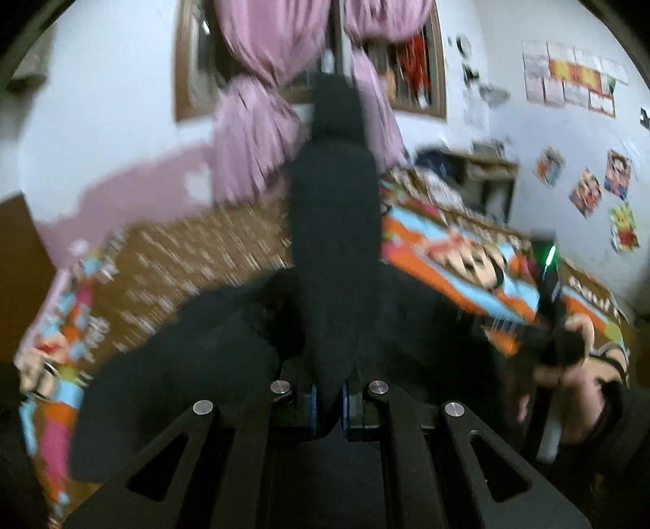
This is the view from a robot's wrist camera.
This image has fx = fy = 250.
Question: Depth ordering question: the spot at column 137, row 149 in front of the spot at column 294, row 401 relative to the camera?
a: No
b: Yes
Answer: a

Question: Measure how far the spot at column 188, row 183 and the spot at column 255, row 176 are from each other.
a: 30.9 cm
b: 20.1 cm
Answer: a

Question: Check which of the spot at column 188, row 183 and the spot at column 141, row 224 is farther from the camera.
a: the spot at column 141, row 224
b: the spot at column 188, row 183
Answer: b

Question: Range to the spot at column 473, row 154?
a: 119.6 cm
b: 75.4 cm
Answer: a

Question: What distance is the spot at column 403, row 370 from the camera at?
a: 14.2 cm
b: 54.7 cm
c: 27.9 cm
Answer: c

Question: Can you tell how far the spot at column 255, row 176 is from the camera?
a: 94.3 cm
b: 35.5 cm
c: 21.8 cm
d: 57.9 cm
Answer: a

